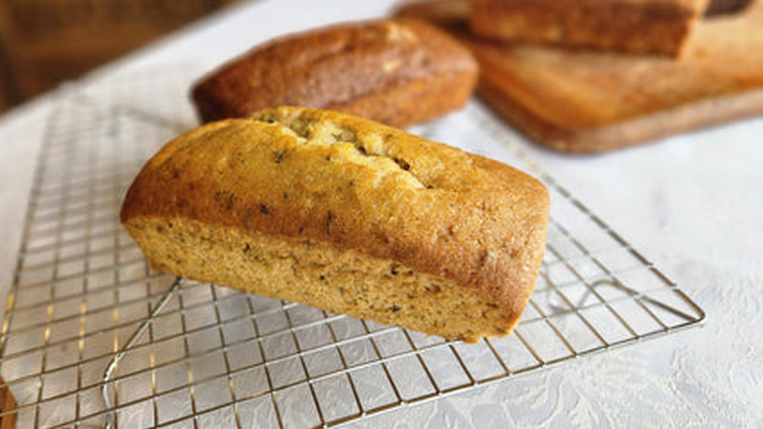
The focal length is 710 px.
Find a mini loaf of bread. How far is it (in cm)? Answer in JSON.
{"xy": [345, 219], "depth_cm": 22.5}
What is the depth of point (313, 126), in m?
0.257
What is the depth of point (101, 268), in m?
0.277
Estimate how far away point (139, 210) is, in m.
0.245
